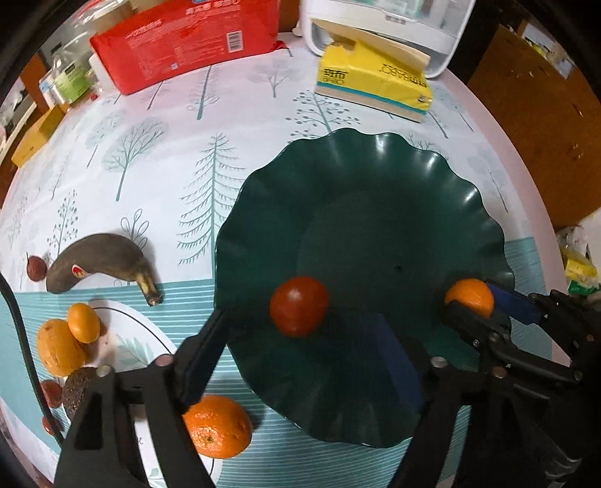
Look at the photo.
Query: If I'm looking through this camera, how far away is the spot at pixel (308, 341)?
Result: about 0.140 meters
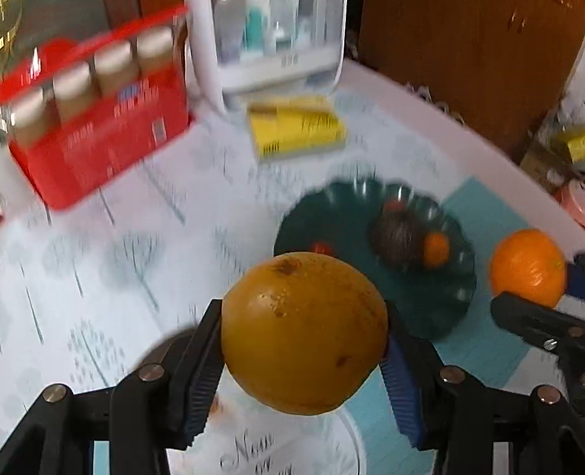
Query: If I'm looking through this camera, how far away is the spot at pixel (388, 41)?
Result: about 1.860 meters
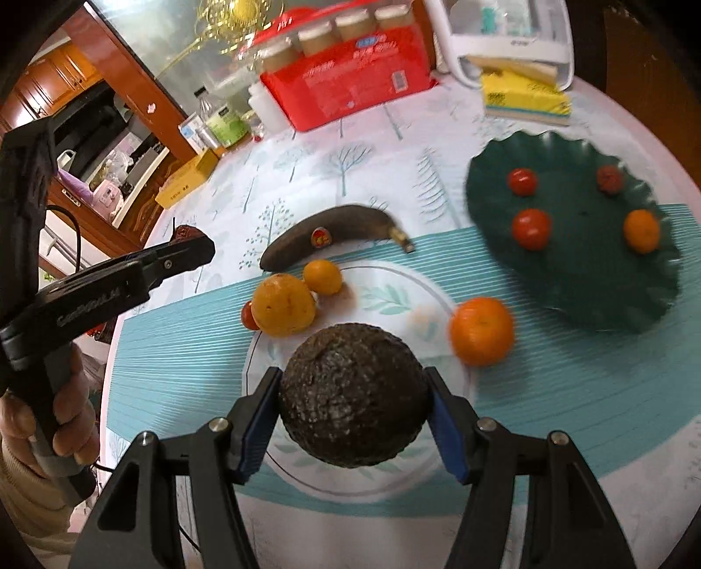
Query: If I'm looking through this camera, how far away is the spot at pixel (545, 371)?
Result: about 0.146 meters
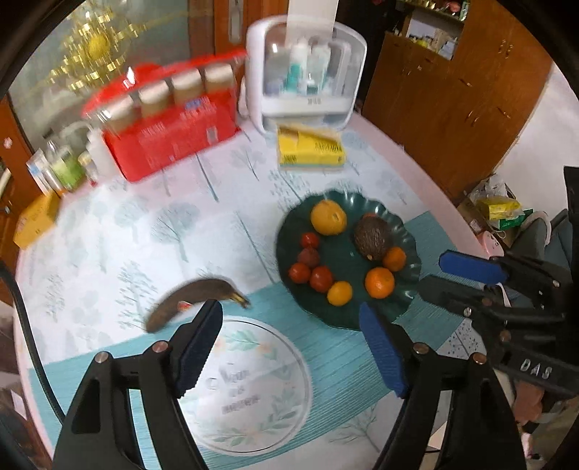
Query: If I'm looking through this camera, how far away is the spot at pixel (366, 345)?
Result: about 0.279 meters
